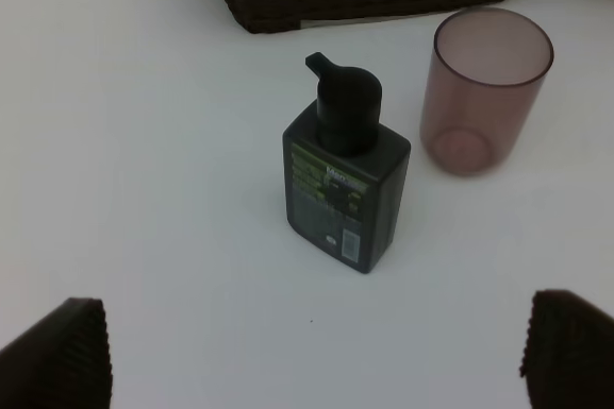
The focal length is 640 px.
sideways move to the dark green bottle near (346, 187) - Right 23 millimetres.
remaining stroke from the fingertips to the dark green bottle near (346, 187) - 199 millimetres.
